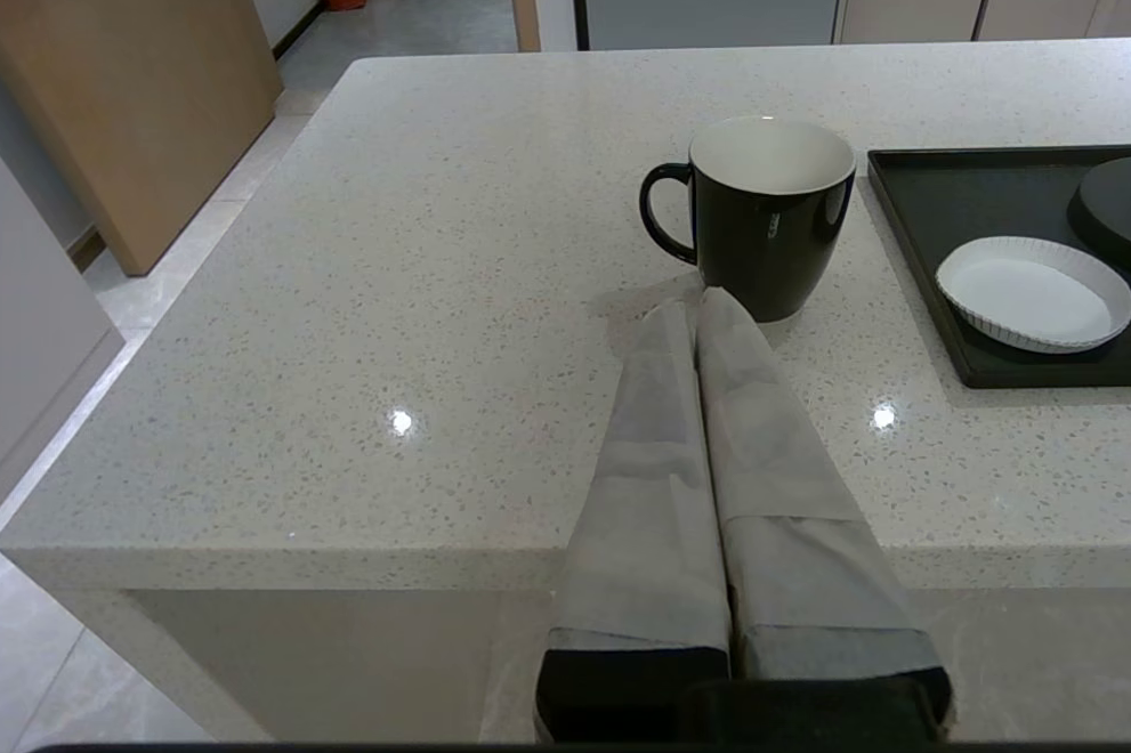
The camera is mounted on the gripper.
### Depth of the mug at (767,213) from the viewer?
approximately 38.3 cm

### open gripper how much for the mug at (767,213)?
approximately 9.9 cm

